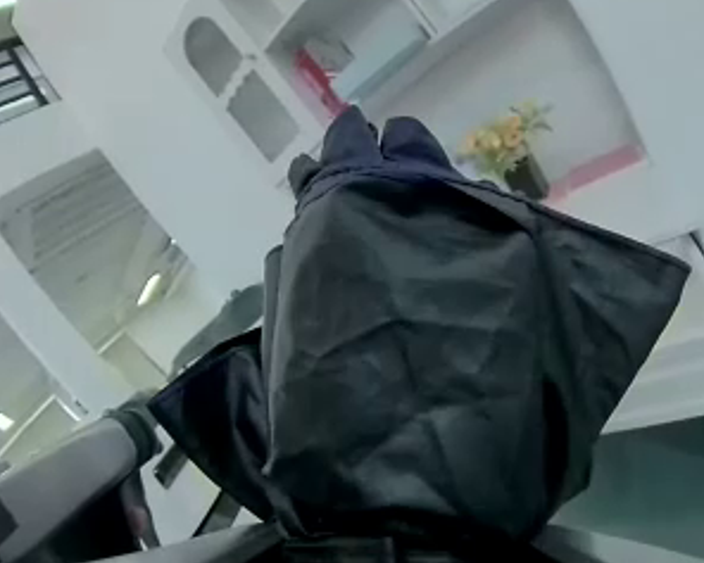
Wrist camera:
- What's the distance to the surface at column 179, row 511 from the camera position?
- The surface at column 179, row 511 sits about 0.942 m away.
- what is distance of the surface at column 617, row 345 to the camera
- The camera is 0.084 m from the surface at column 617, row 345.
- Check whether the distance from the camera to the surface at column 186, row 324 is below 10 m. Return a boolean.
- True
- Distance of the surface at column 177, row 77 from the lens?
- It's about 1.512 m away.
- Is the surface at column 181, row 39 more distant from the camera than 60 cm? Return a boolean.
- True
